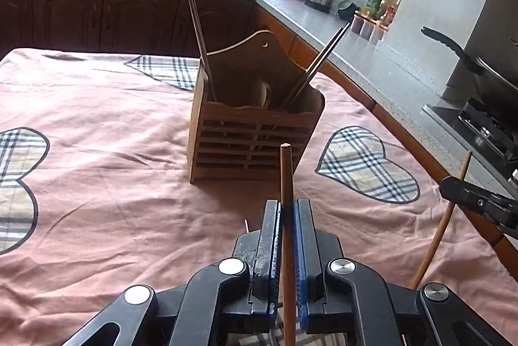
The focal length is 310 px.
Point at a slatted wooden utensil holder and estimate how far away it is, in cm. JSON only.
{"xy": [237, 139], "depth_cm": 35.2}
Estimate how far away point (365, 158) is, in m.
0.532
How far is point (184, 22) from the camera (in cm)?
131.4
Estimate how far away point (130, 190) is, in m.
0.320
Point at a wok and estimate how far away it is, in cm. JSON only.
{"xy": [511, 94], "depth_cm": 58.0}
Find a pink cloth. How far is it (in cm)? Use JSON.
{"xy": [121, 217], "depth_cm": 28.5}
